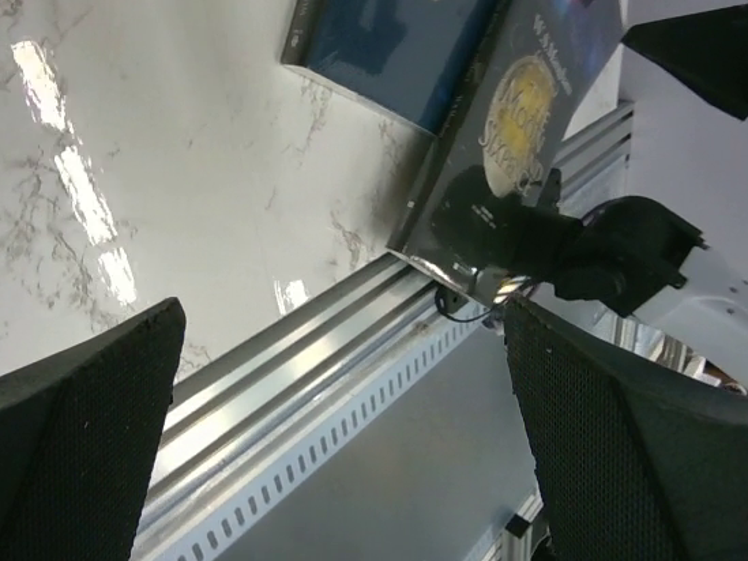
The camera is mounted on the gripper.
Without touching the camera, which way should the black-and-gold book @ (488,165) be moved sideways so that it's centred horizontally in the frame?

left

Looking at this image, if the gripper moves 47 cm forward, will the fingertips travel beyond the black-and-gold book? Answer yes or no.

yes

